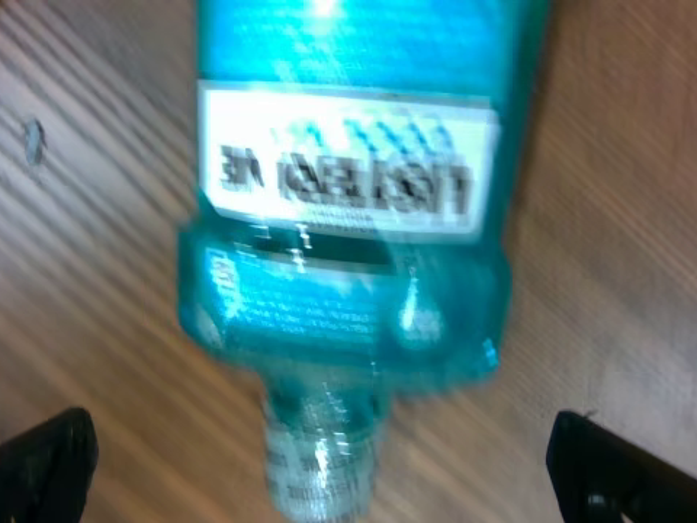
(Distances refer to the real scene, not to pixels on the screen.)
> Judging from the image, how far is the spot at (250, 400) from the spot at (44, 102)? A rough figure will do.
0.11 m
> How far back is the spot at (131, 446) relative to the spot at (307, 39), as seen by the camera? A rough figure will do.
0.08 m
> Does the spot at (44, 102) or the spot at (410, 220) sit farther from the camera?
the spot at (44, 102)
> How far away from the viewer does the spot at (250, 400) sit? A rough figure will do.
0.15 m
> Distance of the spot at (529, 430) from the lens? A rough figure will do.
0.14 m
> I want to know how far the spot at (439, 491) is from the camera. A rough figure will do.
0.15 m
